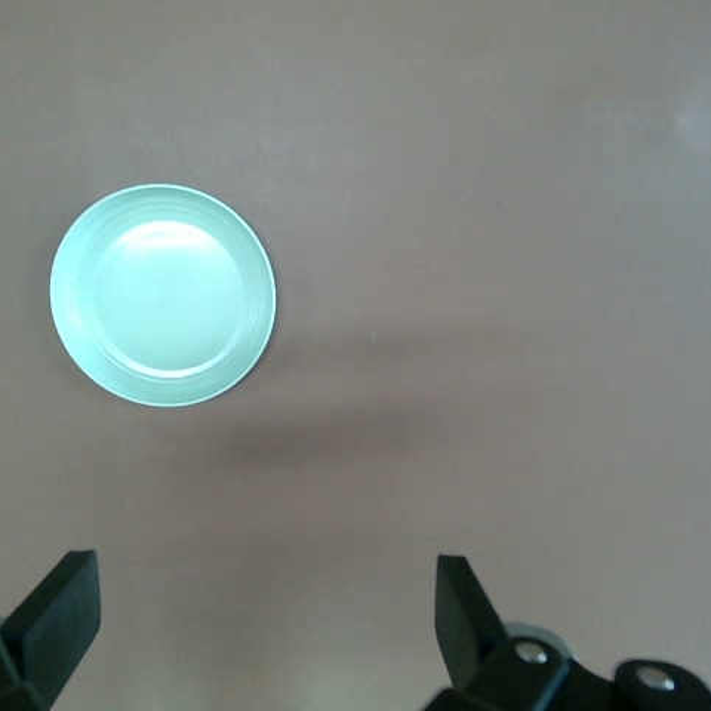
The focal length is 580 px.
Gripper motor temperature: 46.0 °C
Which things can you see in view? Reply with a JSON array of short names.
["plate", "gripper fingers", "flat surface"]
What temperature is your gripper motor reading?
My gripper motor is reading 46.0 °C.
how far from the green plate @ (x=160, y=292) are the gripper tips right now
about 41 centimeters
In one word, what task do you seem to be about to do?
Grasping
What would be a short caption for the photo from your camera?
Pale green plate below open gripper
